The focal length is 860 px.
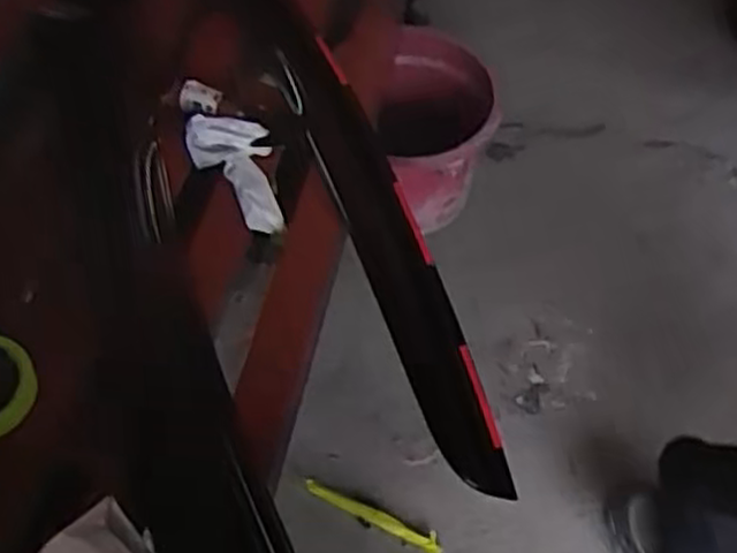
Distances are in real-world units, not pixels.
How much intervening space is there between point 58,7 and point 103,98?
127 millimetres

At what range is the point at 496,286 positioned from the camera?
187.0 cm

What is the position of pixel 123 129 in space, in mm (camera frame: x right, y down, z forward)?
(-304, -183, 1087)

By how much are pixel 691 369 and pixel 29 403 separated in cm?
129.3

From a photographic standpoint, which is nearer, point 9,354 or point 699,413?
point 9,354

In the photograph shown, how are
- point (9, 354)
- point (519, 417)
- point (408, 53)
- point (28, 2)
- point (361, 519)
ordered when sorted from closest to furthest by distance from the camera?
point (9, 354) → point (28, 2) → point (361, 519) → point (519, 417) → point (408, 53)

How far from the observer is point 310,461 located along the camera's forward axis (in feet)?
3.987

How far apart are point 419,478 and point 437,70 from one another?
0.757 m

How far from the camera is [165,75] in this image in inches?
39.37

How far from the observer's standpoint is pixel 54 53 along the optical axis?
1.101 meters

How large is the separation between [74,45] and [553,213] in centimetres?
103.1

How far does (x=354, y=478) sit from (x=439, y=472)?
4.89 inches

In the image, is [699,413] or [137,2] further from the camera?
[699,413]

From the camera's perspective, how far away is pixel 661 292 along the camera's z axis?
171.0 centimetres

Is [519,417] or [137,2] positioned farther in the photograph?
[519,417]

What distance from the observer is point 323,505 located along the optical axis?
1.206m

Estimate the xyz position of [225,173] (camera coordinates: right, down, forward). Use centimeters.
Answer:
(-15.4, -11.1, 93.3)

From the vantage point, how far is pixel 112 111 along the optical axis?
112.3cm

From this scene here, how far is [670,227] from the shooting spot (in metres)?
1.702

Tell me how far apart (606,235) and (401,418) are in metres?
0.717

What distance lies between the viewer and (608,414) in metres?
1.362

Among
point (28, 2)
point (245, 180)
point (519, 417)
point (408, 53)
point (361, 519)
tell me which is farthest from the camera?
point (408, 53)

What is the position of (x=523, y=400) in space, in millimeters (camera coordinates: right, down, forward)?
(244, 195, 1349)
